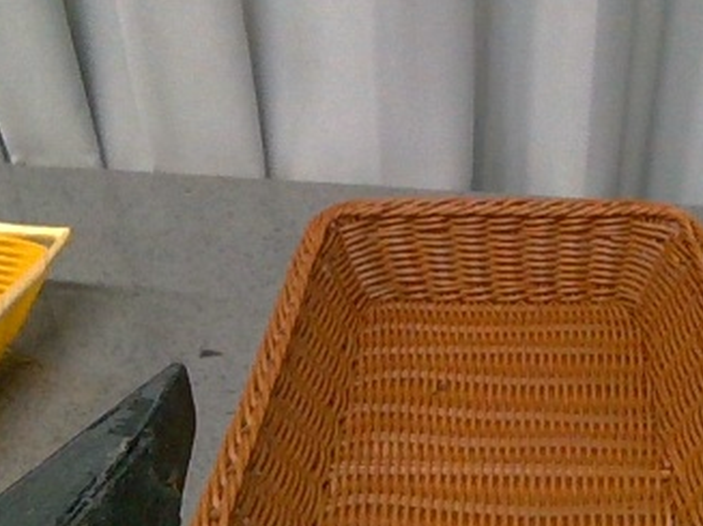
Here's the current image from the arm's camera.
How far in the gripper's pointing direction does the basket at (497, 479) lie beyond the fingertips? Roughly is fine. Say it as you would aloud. twenty-two centimetres
